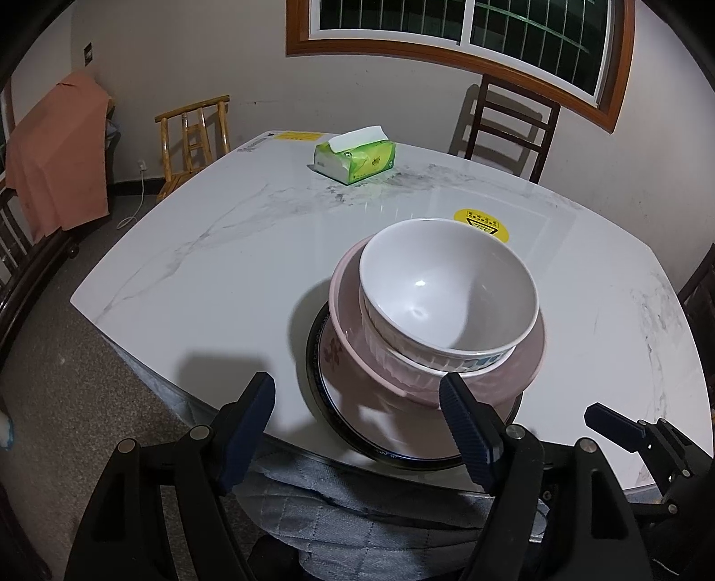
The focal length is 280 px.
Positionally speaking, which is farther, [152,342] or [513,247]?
[513,247]

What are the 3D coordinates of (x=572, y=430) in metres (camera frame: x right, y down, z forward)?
(0.226, 0.143, 0.195)

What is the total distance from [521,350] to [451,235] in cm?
9.8

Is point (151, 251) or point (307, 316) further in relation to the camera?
point (151, 251)

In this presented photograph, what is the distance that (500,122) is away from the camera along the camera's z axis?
3.049ft

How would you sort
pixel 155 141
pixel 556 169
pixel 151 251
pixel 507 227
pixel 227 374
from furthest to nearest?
pixel 155 141 → pixel 556 169 → pixel 507 227 → pixel 151 251 → pixel 227 374

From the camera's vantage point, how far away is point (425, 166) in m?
0.558

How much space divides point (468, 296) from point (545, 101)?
112.7 cm

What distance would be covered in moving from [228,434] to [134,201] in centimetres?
244.5

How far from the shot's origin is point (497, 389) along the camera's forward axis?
13.6 centimetres

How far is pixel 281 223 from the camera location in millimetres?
386

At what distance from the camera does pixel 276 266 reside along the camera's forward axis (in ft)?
1.067

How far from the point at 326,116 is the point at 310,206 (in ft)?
3.172

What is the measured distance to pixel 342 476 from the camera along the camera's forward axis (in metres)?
0.210

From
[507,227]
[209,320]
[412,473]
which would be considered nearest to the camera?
[412,473]

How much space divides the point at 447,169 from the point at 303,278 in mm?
447

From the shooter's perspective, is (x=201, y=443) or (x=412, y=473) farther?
(x=412, y=473)

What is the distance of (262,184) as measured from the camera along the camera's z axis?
470 millimetres

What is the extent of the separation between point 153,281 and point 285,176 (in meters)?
0.312

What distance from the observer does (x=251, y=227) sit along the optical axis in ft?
1.237

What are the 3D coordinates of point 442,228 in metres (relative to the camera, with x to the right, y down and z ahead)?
(0.064, -0.047, 0.198)

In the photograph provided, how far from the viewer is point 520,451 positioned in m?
0.058

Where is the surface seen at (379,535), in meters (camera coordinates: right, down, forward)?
(0.019, 0.214, 0.172)
